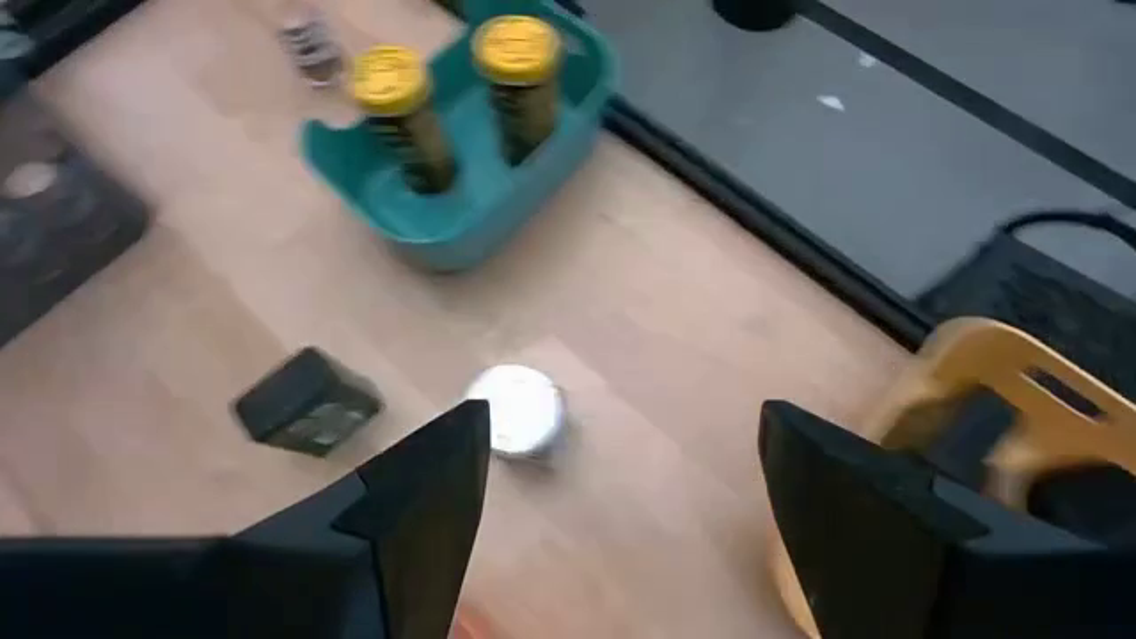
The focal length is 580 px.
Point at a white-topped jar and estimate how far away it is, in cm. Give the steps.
Position in the image: (517, 412)
Endpoints: (497, 365), (545, 454)
Span in pixels = √((545 - 497)² + (454 - 365)²) = 101 px
Real span ≈ 5.2 cm
Distance = focal length · real span / span in pixels = 580 · 5.2 / 101 = 29.9 cm
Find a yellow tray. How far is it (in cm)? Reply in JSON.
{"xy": [994, 380], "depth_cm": 30.2}
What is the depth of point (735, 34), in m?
1.574
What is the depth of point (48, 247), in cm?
41.6
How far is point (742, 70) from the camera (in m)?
1.529
